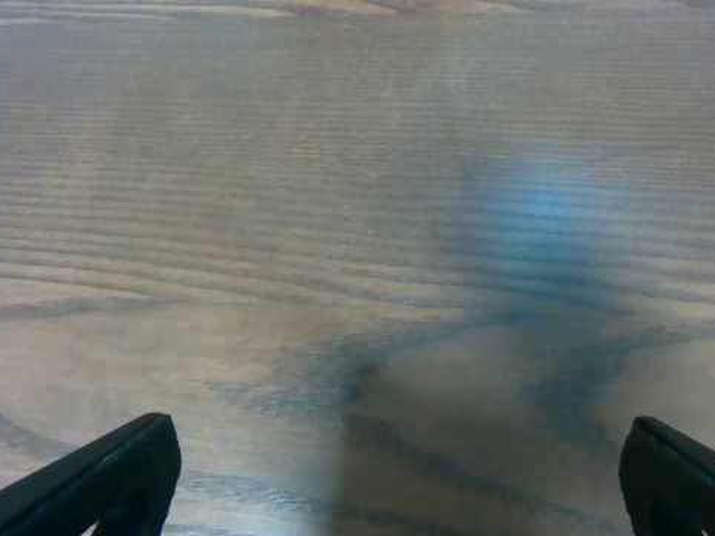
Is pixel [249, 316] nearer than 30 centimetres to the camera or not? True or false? true
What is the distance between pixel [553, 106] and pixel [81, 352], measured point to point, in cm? 24.2 centimetres
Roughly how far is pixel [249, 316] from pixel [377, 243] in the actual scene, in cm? 6.2 centimetres
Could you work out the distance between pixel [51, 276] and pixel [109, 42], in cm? 15.2 centimetres
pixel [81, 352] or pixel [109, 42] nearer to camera pixel [81, 352]
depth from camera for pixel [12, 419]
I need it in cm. 20.3 centimetres
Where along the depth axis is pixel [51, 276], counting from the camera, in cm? 23.0 centimetres
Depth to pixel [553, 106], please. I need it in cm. 23.0 centimetres
